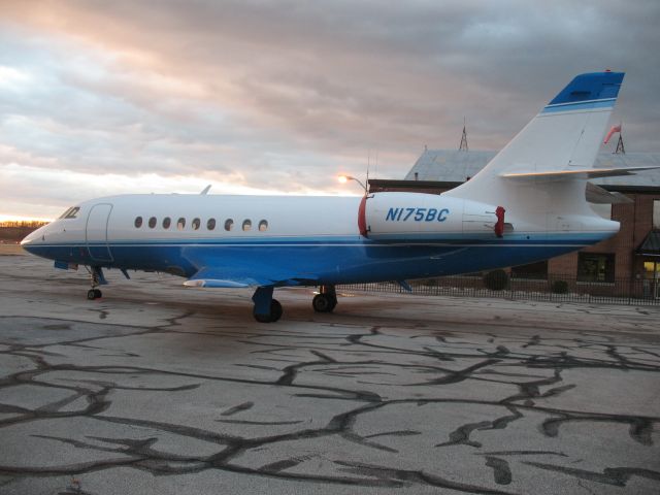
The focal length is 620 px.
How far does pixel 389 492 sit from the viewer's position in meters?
4.94

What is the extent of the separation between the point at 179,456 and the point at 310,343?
265 inches

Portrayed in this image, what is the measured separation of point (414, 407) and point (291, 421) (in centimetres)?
164

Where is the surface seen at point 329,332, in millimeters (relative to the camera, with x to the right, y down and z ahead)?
(-12, 1930, 14031)

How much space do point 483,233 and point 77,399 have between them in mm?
9364

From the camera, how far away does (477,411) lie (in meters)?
7.46

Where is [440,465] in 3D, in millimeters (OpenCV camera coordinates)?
(996, 1959, 5555)

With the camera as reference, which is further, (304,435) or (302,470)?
(304,435)

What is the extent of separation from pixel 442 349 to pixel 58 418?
7499 mm

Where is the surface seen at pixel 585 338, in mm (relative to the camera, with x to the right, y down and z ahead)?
(5978, 2138, 14484)

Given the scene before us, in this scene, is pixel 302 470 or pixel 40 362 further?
pixel 40 362

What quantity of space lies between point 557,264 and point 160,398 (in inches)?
1380

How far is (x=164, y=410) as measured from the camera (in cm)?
711

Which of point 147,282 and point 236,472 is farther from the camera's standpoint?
point 147,282

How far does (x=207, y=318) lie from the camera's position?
16109 millimetres

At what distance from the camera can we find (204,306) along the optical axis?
18.9m

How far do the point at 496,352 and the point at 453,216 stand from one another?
3.41 metres

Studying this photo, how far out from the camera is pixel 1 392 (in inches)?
304

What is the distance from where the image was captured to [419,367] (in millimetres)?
10188

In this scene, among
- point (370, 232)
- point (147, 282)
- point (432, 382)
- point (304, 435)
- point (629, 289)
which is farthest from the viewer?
point (629, 289)

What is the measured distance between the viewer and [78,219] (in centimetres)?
1925

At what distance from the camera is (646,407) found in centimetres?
796

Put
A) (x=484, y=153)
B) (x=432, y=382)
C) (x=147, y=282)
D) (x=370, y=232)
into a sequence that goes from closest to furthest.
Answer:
(x=432, y=382) < (x=370, y=232) < (x=147, y=282) < (x=484, y=153)
